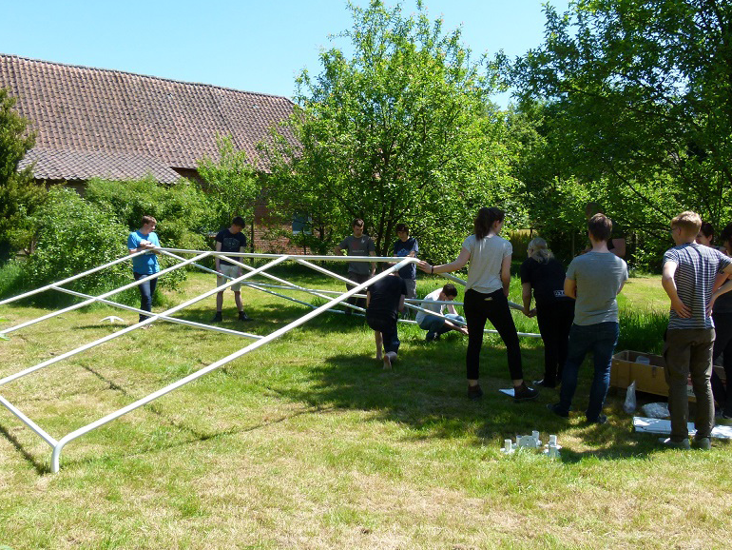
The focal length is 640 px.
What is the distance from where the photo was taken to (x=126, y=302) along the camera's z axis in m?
12.6

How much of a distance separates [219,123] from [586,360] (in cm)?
2431

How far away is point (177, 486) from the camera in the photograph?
13.8 feet

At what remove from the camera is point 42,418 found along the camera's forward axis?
18.9ft

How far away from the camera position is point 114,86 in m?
28.2

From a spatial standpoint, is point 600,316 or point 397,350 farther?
point 397,350

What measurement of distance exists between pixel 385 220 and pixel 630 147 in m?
4.96

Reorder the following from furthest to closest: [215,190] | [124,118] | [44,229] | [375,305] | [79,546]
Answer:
1. [124,118]
2. [215,190]
3. [44,229]
4. [375,305]
5. [79,546]

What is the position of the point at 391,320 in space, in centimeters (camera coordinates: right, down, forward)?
(30, 53, 752)

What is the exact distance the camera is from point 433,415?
5.78 meters

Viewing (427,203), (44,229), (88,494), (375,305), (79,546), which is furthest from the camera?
(44,229)

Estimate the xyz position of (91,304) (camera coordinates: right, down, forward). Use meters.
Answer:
(-5.05, 0.53, 12.08)

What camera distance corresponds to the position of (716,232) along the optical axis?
7020 mm

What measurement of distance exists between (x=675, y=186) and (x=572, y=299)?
224 centimetres

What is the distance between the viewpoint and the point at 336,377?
723cm

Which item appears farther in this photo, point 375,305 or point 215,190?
point 215,190

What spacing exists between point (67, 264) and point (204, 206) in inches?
282

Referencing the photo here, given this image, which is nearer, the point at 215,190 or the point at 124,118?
the point at 215,190

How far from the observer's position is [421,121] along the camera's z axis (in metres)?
11.1

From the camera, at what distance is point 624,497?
3959 mm

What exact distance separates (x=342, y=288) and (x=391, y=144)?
199 inches

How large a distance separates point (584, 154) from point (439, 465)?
15.0 ft

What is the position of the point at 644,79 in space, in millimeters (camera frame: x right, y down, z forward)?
(3202, -2249, 7295)
